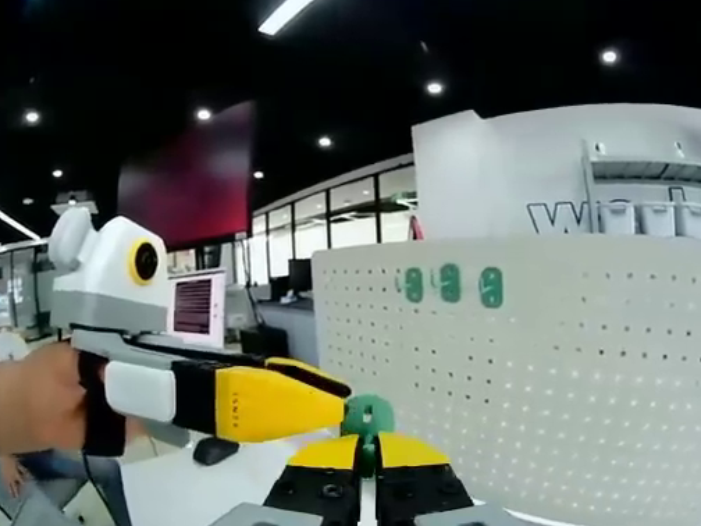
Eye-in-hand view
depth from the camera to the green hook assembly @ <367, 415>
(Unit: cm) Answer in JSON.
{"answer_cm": 12.0}
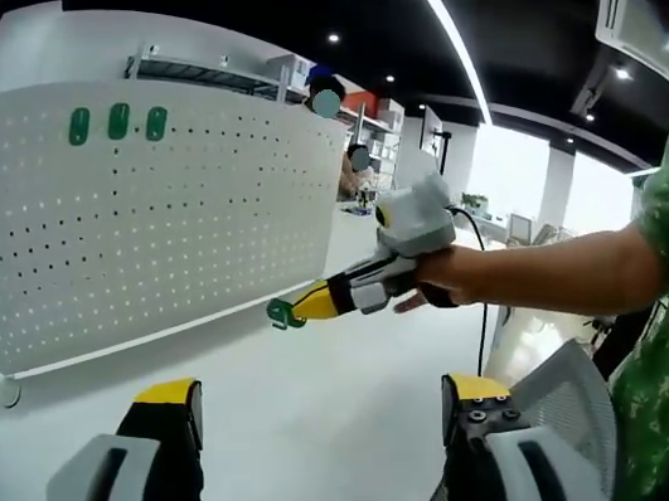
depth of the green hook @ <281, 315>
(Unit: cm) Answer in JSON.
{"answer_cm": 26.7}
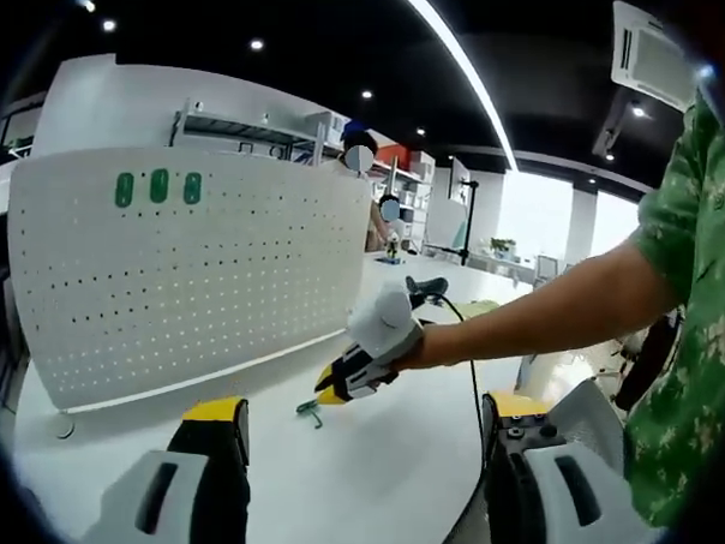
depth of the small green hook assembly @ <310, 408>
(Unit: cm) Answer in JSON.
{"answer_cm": 34.5}
